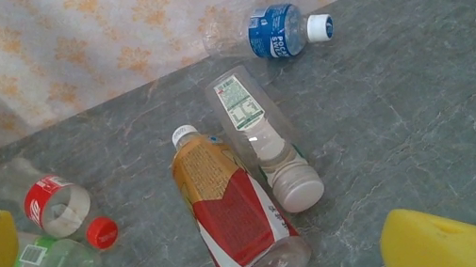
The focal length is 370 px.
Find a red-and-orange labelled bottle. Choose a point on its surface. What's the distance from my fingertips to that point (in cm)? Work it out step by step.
Where the fingertips would meet: pixel (198, 227), depth: about 9.3 cm
Red-and-orange labelled bottle: pixel (259, 252), depth: about 25.9 cm
Ahead = object depth - fingertip depth = 25.9 - 9.3 = 16.6 cm
Right of the fingertips: about 4.4 cm
Down from the fingertips: about 8.0 cm
Straight-line distance = sqrt(ahead^2 + right^2 + down^2) = sqrt(16.6^2 + 4.4^2 + 8.0^2) = 18.9 cm
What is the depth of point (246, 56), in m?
0.474
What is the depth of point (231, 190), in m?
0.303
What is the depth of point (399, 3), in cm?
43.1
